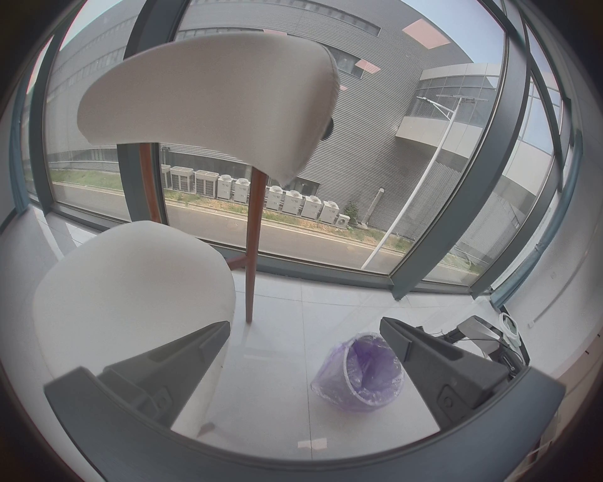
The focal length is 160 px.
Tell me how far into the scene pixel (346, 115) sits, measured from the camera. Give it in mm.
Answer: Roughly 489 mm.
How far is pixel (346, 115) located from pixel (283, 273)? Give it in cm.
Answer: Roughly 75 cm.
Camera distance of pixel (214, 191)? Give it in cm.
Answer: Roughly 65 cm.
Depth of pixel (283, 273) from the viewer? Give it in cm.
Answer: Roughly 82 cm.
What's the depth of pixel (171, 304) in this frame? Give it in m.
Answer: Roughly 0.19 m.
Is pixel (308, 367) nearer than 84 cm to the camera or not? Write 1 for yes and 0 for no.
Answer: 1
